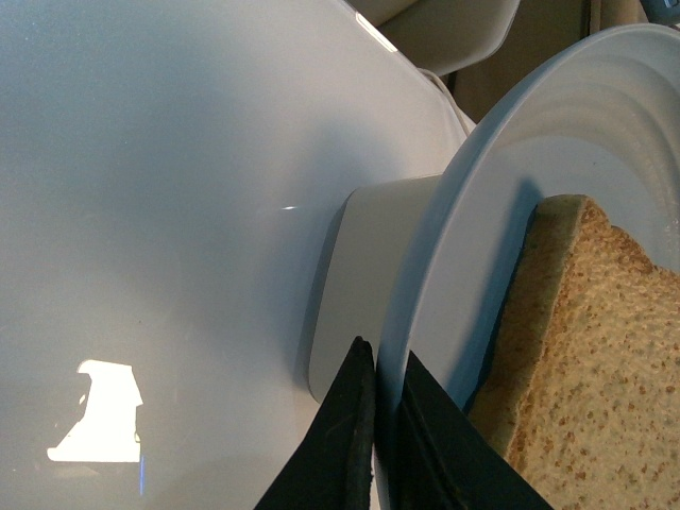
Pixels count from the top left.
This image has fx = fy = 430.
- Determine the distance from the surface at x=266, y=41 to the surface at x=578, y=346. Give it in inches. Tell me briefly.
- Measured in 3D, the distance from the surface at x=266, y=41 to the surface at x=578, y=346 is 16.2in.
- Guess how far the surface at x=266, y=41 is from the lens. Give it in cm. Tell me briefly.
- From the viewpoint of this photo, the surface at x=266, y=41 is 42.4cm away.
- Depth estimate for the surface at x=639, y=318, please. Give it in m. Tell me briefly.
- The surface at x=639, y=318 has a depth from the camera of 0.147m.
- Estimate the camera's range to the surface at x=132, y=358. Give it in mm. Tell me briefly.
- The surface at x=132, y=358 appears at a camera distance of 329mm.
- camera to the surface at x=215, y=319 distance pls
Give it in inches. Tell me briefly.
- Seen from the camera, the surface at x=215, y=319 lies at a depth of 14.7in.
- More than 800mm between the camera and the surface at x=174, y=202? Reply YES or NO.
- NO
